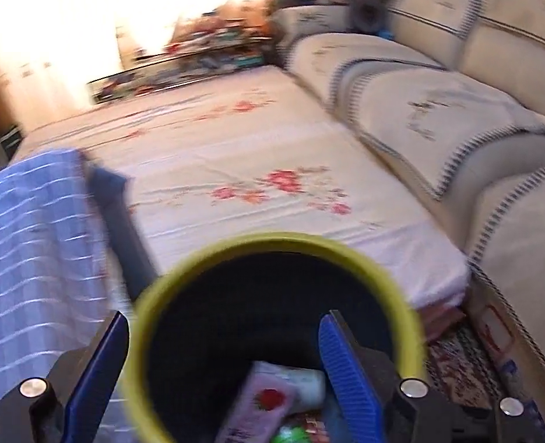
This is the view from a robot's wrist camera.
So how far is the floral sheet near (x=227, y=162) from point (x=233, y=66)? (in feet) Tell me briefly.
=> The Euclidean distance from the floral sheet near (x=227, y=162) to point (x=233, y=66) measures 3.9 ft.
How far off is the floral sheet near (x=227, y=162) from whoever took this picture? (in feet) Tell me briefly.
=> Seen from the camera, the floral sheet near (x=227, y=162) lies at a depth of 4.5 ft.
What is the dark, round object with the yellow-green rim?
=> An open bin or bucket
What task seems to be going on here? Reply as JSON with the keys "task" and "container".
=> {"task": "putting items into or taking items out of a container", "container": "round dark bin with a yellow-green rim"}
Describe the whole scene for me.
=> A gripper is held over a round, dark container with a yellow-green rim, which has a few small items inside. Behind it is a long surface covered with a pale cloth with red flowers, with a light-coloured sofa along the right and blue checked fabric on the left. Bright light comes in at the back left, where assorted items are gathered at the far end.
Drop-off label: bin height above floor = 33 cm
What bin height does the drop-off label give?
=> The label gives a bin height of 33 cm above the floor.
